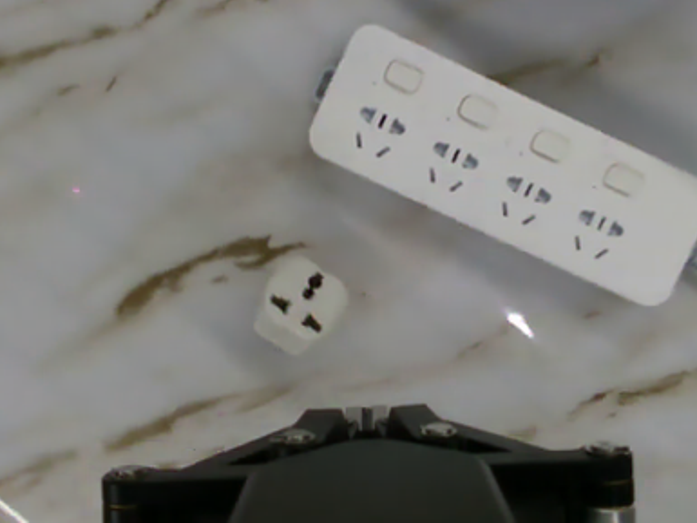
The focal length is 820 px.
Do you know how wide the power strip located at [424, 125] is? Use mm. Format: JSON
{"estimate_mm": 73}
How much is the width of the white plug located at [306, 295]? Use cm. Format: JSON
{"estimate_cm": 4.0}
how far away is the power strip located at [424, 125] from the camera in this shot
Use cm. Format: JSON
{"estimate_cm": 42.6}
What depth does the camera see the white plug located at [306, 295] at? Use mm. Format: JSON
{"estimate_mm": 436}
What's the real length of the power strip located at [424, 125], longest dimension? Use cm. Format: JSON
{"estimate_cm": 20.9}
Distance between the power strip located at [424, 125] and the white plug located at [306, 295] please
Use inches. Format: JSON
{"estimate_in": 4.3}
